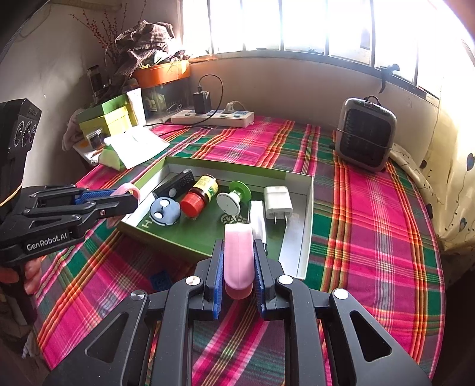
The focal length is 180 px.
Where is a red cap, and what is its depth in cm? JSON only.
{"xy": [192, 204], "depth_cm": 21.4}
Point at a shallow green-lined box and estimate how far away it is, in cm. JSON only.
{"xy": [188, 240], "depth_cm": 20.8}
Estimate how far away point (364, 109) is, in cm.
24.0
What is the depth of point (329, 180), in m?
0.280
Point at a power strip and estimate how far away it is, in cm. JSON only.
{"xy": [187, 117], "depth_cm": 49.9}
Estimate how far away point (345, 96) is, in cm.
39.2
